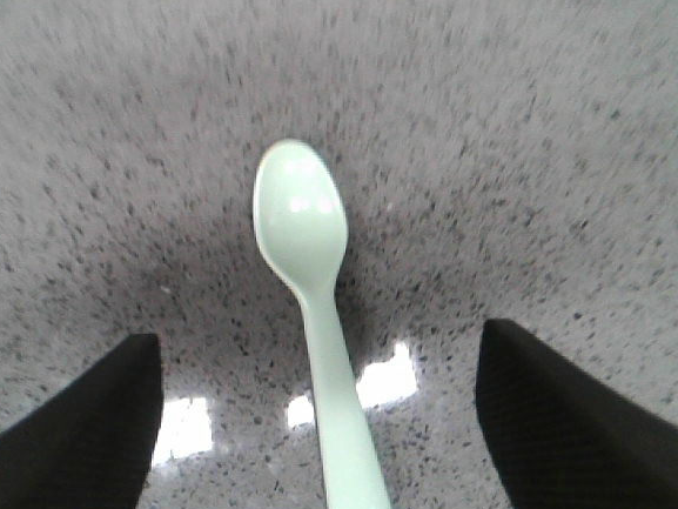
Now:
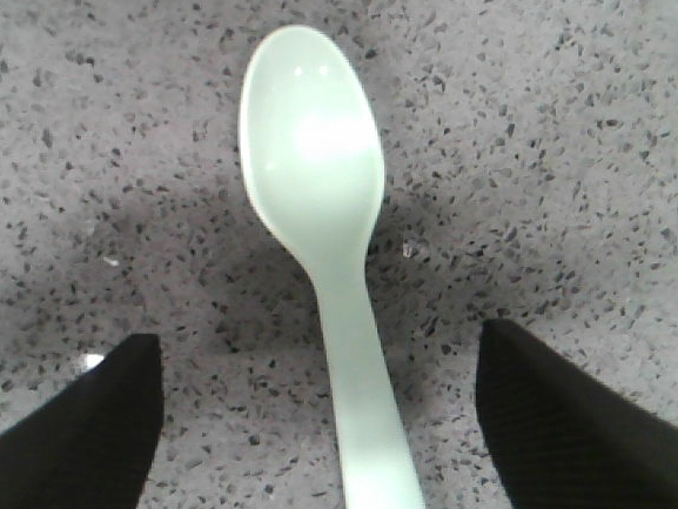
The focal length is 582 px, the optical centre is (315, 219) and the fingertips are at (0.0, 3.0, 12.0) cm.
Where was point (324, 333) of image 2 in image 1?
[308, 342]
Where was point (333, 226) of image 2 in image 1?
[313, 266]
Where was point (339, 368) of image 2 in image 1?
[318, 369]
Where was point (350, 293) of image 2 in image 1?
[326, 314]
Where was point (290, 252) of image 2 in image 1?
[285, 285]
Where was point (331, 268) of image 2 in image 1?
[312, 296]
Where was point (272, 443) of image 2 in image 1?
[270, 423]
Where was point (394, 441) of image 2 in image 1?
[357, 421]
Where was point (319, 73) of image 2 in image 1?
[304, 170]
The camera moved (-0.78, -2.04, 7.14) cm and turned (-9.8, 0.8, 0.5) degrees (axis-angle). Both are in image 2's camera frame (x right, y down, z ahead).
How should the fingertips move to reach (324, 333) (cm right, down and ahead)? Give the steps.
Match in image 1: (308, 342)
Lens distortion: small
With the camera's turn undone = (308, 342) rotated by (9.8, -0.8, -0.5) degrees = (301, 241)
Disparity in y = 241 - 333 = -92 px
Pixels from centre = 241 - 219 = 22 px
Depth = (focal length * move down - pixels from centre * move ahead) / disparity = (582 * (-2.04) - 22 * 7.14) / (-92) = (-1187.28 - 157.08) / (-92) = -1344.36 / (-92) = 14.6 cm
Right of the camera = (x - centre x) * depth / focal length = (324 - 315) * 14.6 / 582 = 0.2 cm
Down from the camera = (y - centre y) * depth / focal length = (333 - 219) * 14.6 / 582 = 2.9 cm
Offset = (right, down, depth) - fingertips = (0.2, 2.9, 14.6) - (0.0, 3.0, 12.0) = (0.2, -0.1, 2.6) cm
Would the fingertips close on that exact spot? no
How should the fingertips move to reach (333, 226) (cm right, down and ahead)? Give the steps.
Match in image 1: (313, 266)
Lens distortion: small
With the camera's turn undone = (313, 266) rotated by (9.8, -0.8, -0.5) degrees = (305, 166)
Disparity in y = 166 - 226 = -60 px
Pixels from centre = 166 - 219 = -53 px
Depth = (focal length * move down - pixels from centre * move ahead) / disparity = (582 * (-2.04) - (-53) * 7.14) / (-60) = (-1187.28 - (-378.42)) / (-60) = -808.86 / (-60) = 13.5 cm
Right of the camera = (x - centre x) * depth / focal length = (333 - 315) * 13.5 / 582 = 0.4 cm
Down from the camera = (y - centre y) * depth / focal length = (226 - 219) * 13.5 / 582 = 0.2 cm
Offset = (right, down, depth) - fingertips = (0.4, 0.2, 13.5) - (0.0, 3.0, 12.0) = (0.4, -2.8, 1.5) cm
Would the fingertips close on that exact spot? no
